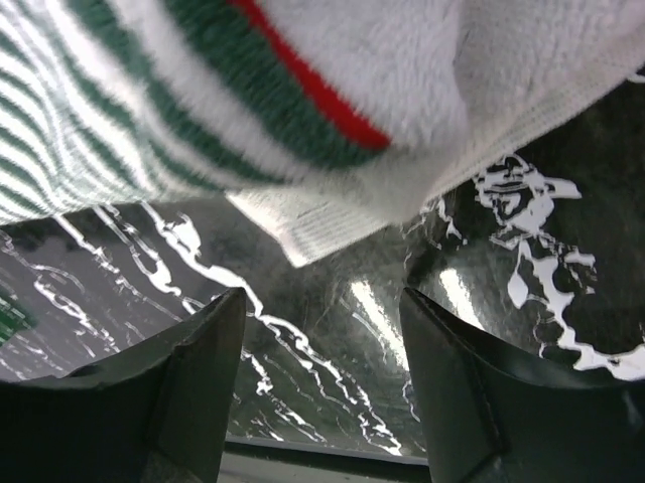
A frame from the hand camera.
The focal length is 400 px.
Operator: Quick one: pixel (297, 355) or pixel (267, 209), which is farther out from the camera?
Robot: I think pixel (297, 355).
Operator: Quick one: pixel (305, 266) or pixel (517, 269), which is farther out from the camera?
Robot: I think pixel (305, 266).
Operator: Quick one: pixel (371, 221) or pixel (215, 267), which is farther out from the camera?
Robot: I think pixel (215, 267).
Operator: Measure the straight-line distance from pixel (517, 269) to pixel (215, 267).
Robot: About 130 mm, straight-line.
Operator: Depth of pixel (271, 116) from the viewer?
Robot: That's 63 mm.
Operator: Taking depth into account, what's the distance between pixel (305, 266) and pixel (267, 209)?
Robot: I get 32 mm.
